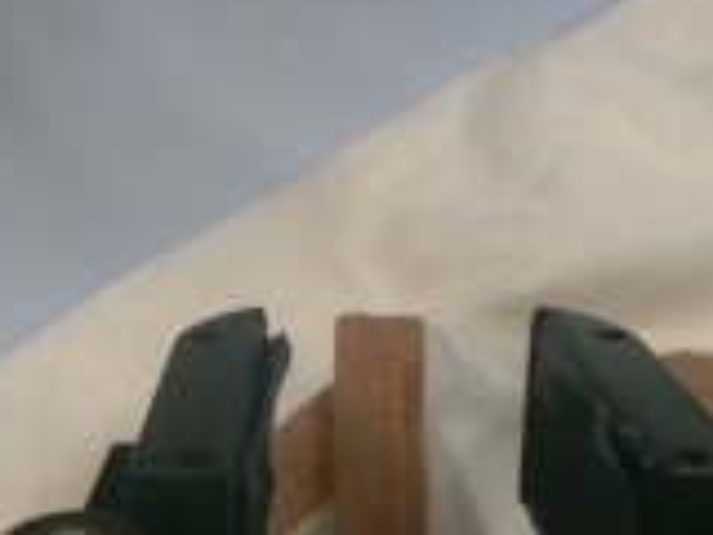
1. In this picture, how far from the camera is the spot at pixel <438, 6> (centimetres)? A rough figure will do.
It's 19 cm away.
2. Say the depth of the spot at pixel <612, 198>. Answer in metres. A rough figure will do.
Looks like 0.15 m.
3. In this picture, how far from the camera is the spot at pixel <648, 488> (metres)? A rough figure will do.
Approximately 0.07 m.
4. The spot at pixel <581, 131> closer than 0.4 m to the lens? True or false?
true
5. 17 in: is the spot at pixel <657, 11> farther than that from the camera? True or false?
false
